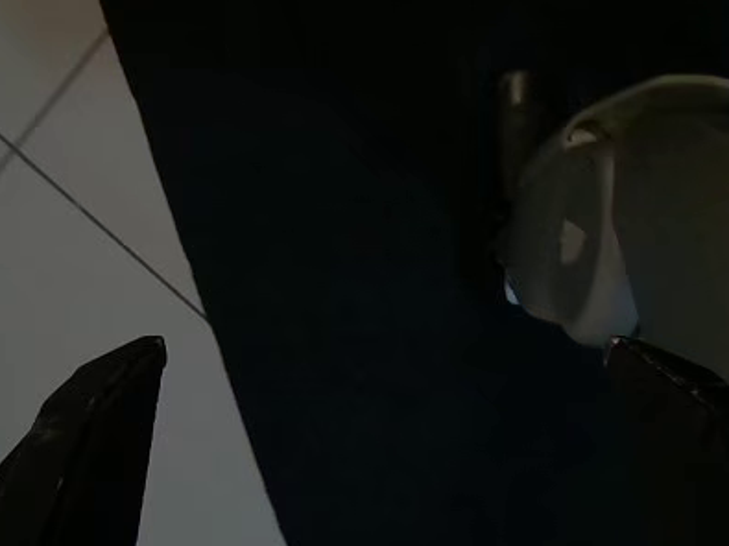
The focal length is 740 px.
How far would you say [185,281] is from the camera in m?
0.69

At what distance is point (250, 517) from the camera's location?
2.507ft

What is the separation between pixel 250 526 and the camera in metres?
0.77

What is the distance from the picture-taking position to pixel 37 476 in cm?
7.5

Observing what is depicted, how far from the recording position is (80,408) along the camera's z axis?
0.278ft

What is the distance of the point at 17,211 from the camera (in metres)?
0.67

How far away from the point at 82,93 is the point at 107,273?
0.17 m

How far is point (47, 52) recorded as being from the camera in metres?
0.63

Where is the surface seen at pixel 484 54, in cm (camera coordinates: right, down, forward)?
(9.9, -18.1, 61.6)

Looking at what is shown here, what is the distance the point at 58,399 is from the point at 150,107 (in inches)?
22.50

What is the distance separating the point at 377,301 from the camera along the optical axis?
683 millimetres

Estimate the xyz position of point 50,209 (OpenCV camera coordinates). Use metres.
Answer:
(-0.289, -0.058, 0.667)

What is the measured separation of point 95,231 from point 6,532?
2.108 ft

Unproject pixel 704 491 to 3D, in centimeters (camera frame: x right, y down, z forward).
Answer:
(3.9, 2.5, 8.5)

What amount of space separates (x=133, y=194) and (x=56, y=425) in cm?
61.4

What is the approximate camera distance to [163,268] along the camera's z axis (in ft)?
2.24

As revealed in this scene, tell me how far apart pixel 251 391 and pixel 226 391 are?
0.123ft
